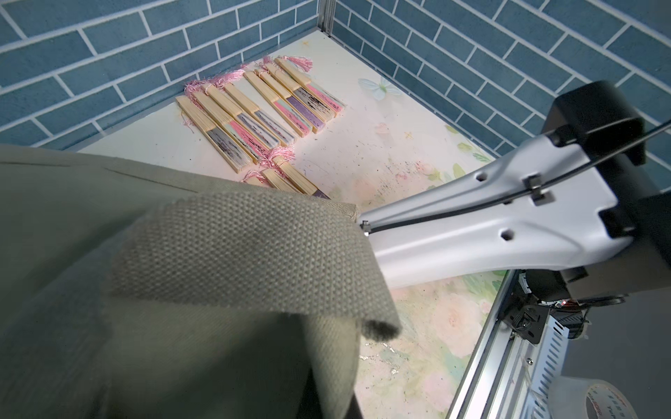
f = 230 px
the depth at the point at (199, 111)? It's about 46.6 cm away.
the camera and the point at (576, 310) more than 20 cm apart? Yes
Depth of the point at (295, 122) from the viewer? Estimated at 49.5 cm.
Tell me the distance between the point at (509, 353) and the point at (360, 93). Best guess: 59.2 cm.
